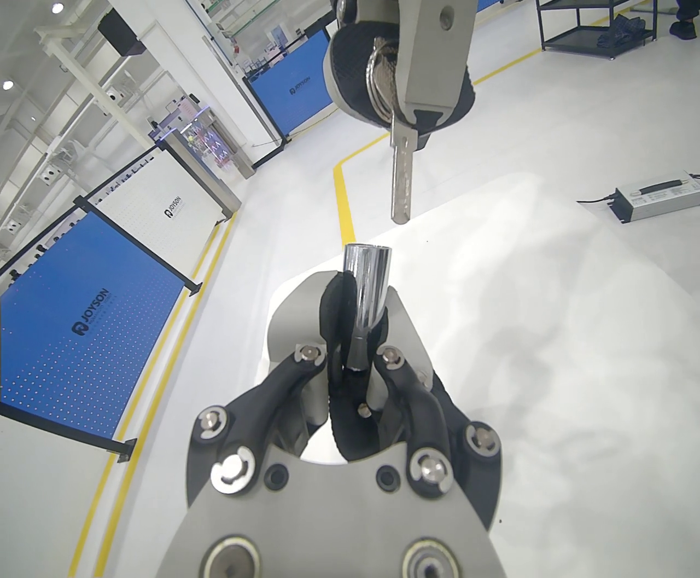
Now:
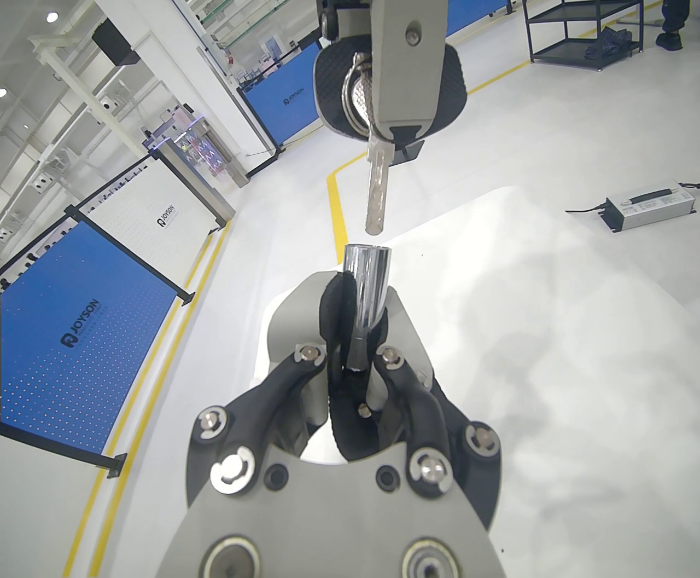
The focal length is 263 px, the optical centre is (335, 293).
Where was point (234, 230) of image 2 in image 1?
[240, 221]
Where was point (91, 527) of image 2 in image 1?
[101, 510]
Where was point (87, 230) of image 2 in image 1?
[96, 221]
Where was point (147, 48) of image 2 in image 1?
[153, 38]
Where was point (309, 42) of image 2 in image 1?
[315, 30]
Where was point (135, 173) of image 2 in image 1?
[141, 165]
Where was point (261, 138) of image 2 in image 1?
[267, 128]
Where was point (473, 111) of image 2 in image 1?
[483, 101]
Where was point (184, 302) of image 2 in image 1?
[191, 292]
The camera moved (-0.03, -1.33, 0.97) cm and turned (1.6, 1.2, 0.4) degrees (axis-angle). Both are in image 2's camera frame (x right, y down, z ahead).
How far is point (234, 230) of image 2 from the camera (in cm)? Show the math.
Same point in image 1: (240, 221)
Lens distortion: small
Corrected for the turn = (240, 221) rotated by (-1.6, -1.2, -0.4) degrees = (234, 229)
Shift in y = 229 - 230 = -1 px, too small to triangulate
Depth ≈ 340.8 cm
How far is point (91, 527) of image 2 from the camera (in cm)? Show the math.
Same point in image 1: (101, 510)
Lens distortion: too large to triangulate
Depth ≈ 134.3 cm
